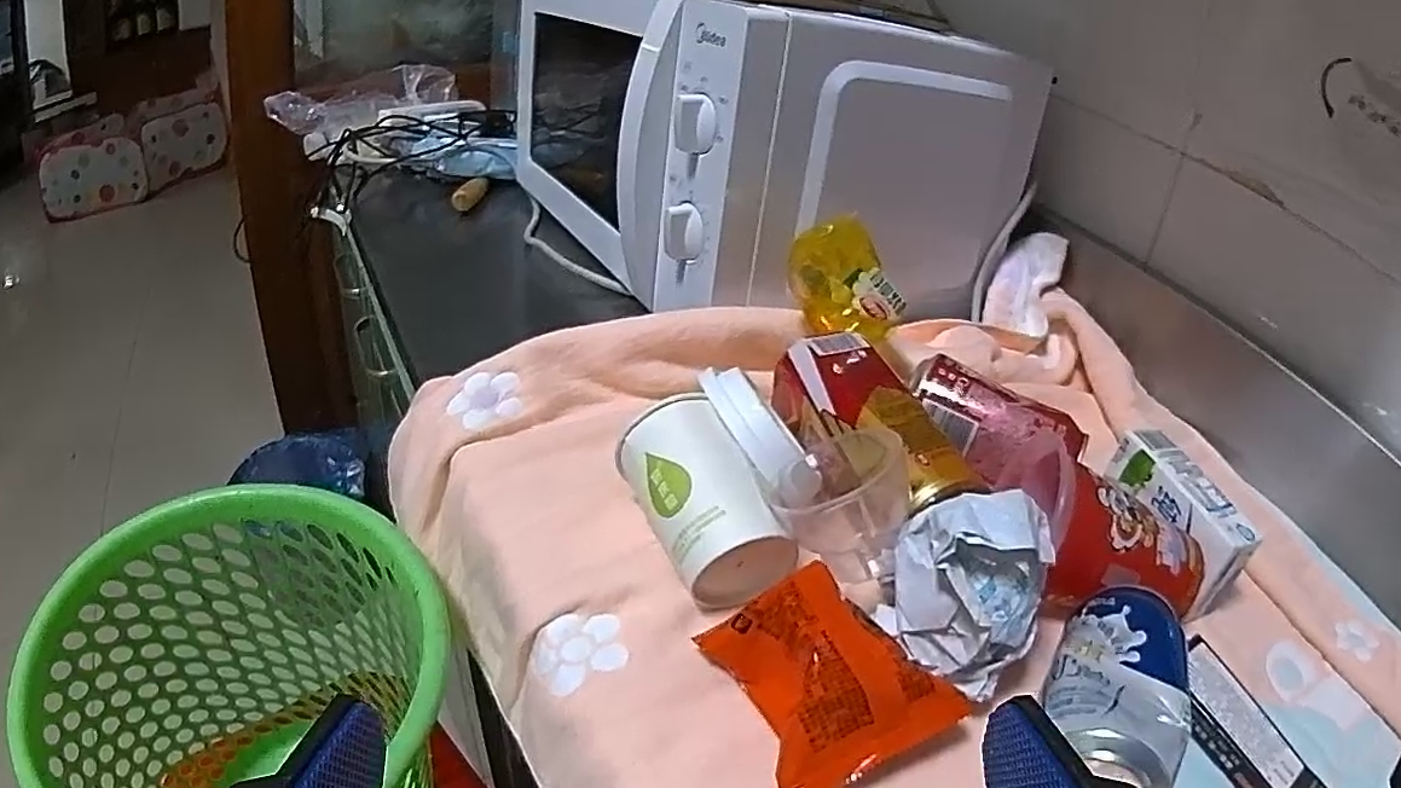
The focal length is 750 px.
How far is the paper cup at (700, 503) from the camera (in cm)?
33.5
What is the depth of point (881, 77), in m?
0.41
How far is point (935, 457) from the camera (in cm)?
35.4
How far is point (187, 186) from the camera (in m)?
3.00
